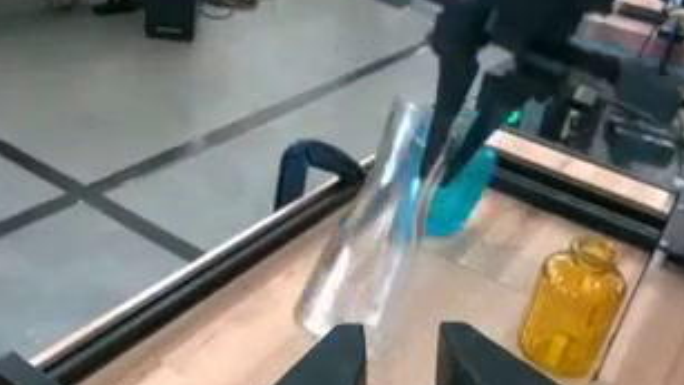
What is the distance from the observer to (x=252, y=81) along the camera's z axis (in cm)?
345.2

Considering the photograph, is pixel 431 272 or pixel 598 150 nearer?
pixel 431 272

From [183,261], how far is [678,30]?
144.8 cm

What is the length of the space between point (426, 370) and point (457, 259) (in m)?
0.229

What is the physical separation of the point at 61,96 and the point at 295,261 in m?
2.608

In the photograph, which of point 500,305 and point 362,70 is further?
point 362,70

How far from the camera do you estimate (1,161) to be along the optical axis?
2483 millimetres

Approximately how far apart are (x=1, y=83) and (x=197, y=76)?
2.755 ft

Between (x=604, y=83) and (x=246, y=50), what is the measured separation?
3552mm

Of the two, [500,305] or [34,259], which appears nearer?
[500,305]

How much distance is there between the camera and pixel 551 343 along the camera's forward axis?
1.739ft

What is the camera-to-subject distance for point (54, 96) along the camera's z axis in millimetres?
2993

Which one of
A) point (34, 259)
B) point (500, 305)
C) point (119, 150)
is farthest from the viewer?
point (119, 150)

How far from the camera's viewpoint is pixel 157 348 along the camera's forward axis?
21.93 inches

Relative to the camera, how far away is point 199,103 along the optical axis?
3.160m

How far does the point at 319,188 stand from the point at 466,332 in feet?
2.274

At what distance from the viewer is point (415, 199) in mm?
396

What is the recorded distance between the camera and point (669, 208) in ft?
2.822

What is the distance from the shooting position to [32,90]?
3026 millimetres

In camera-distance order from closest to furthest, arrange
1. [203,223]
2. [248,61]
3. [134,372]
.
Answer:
[134,372] < [203,223] < [248,61]

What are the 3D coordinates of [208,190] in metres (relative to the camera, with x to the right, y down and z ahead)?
(-0.464, -0.005, 2.514)

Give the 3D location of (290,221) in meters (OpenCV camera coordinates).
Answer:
(-0.052, 0.030, 0.728)

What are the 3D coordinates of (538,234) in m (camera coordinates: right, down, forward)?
(0.217, 0.048, 0.798)
